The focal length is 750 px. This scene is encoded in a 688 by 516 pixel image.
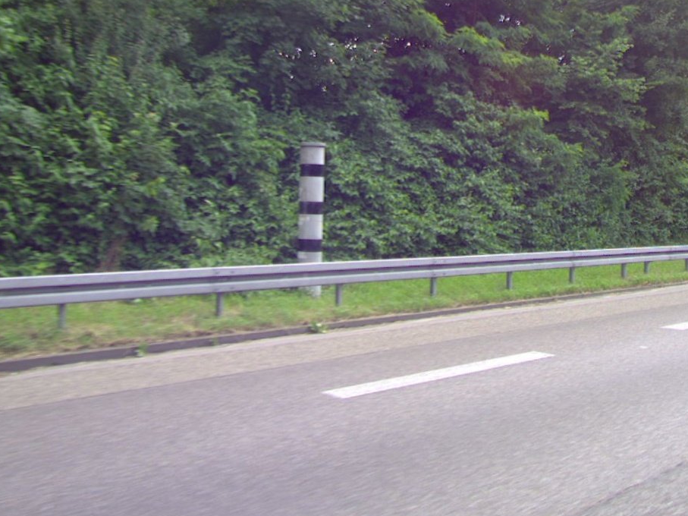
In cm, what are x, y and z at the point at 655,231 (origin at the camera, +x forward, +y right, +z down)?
(2292, 942, -79)

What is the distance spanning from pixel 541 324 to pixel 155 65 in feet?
24.3

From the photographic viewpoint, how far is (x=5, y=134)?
10139 mm

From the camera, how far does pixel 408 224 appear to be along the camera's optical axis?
1476cm

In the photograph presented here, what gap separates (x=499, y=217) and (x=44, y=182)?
33.7 feet

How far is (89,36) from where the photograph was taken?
1214 cm

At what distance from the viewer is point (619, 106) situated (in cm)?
2026

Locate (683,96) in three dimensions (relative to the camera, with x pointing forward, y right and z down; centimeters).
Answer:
(2364, 1071, -492)

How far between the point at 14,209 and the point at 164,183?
2.28m

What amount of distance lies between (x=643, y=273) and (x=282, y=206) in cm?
806

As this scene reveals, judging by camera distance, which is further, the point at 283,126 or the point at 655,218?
the point at 655,218

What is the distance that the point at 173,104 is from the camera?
501 inches

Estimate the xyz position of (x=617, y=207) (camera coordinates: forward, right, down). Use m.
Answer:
(20.65, 7.47, -1.35)

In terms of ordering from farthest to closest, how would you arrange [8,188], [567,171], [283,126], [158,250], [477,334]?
[567,171] → [283,126] → [158,250] → [8,188] → [477,334]

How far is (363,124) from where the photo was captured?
15.5m

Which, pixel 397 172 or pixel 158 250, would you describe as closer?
pixel 158 250

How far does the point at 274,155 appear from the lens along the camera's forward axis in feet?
46.8

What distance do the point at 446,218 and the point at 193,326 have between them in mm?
7370

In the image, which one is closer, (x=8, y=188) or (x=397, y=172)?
(x=8, y=188)

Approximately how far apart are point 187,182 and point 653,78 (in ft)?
46.3

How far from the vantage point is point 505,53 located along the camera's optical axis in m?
17.1

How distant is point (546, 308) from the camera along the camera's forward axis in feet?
39.8

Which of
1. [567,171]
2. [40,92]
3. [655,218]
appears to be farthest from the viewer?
[655,218]
